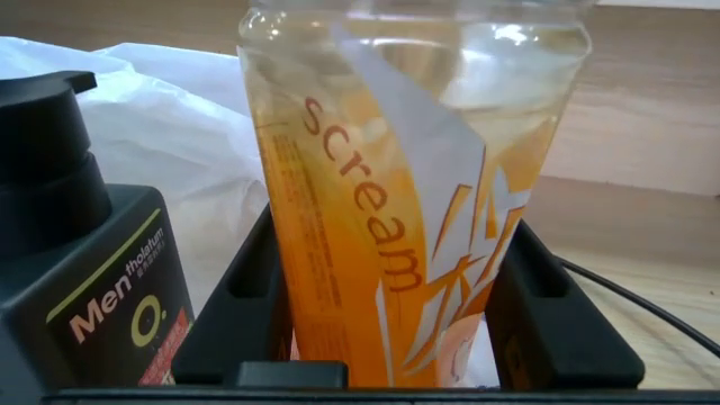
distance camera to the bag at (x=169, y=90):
6 inches
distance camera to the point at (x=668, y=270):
10 inches
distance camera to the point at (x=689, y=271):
10 inches
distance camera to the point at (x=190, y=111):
7 inches
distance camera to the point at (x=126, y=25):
14 inches
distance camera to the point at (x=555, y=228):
11 inches
